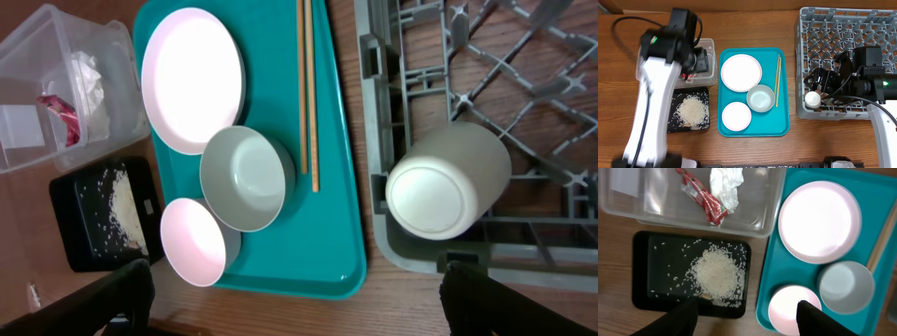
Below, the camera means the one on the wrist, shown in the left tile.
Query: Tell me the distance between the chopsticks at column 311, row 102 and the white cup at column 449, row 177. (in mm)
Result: About 186 mm.
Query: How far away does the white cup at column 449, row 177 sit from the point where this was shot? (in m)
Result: About 0.174 m.
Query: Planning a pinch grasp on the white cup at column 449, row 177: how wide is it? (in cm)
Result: About 5.9 cm.
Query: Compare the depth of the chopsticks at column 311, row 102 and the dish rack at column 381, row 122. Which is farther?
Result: The chopsticks.
